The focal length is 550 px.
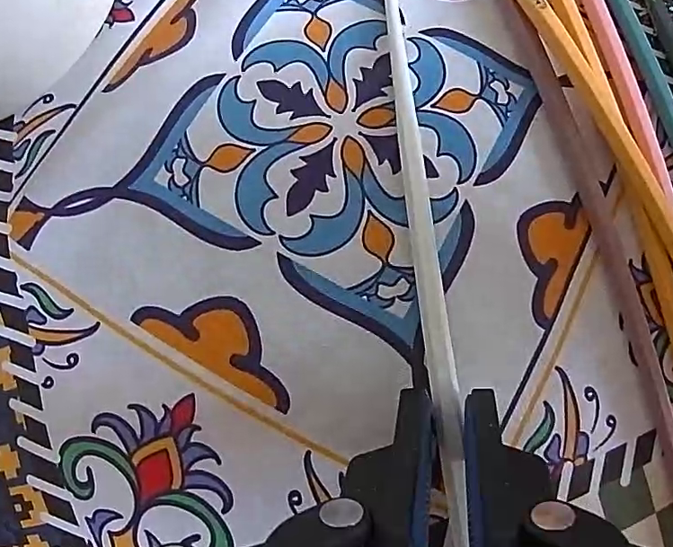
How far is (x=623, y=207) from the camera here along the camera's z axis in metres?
0.14

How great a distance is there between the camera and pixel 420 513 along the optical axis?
3.07 inches

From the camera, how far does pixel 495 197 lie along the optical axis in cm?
13.7

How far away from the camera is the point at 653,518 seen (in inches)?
4.71

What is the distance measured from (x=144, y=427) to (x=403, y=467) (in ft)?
0.23

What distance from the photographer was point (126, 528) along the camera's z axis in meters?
0.12

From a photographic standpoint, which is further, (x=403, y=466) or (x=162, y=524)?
(x=162, y=524)

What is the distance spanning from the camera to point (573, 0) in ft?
0.49

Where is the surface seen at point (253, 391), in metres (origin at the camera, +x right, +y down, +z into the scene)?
(-0.020, 0.028, 0.128)

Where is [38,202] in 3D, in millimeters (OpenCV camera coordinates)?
(-84, -19, 137)

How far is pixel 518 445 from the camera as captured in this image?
0.409 ft

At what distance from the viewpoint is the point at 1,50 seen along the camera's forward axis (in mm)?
118

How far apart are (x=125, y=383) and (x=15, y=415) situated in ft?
0.12

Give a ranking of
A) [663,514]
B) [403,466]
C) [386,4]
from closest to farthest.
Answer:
[403,466], [663,514], [386,4]

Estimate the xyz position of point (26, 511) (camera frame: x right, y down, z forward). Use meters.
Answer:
(-0.087, 0.062, 0.122)

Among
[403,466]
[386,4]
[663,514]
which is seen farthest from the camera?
[386,4]

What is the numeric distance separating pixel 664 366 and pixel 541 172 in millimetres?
63

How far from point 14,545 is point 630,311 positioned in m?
0.18

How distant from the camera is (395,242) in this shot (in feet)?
0.44

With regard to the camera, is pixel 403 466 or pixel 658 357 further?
pixel 658 357

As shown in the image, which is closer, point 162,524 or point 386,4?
point 162,524

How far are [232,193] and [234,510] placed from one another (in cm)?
7.7

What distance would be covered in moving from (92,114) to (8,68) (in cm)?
2.9
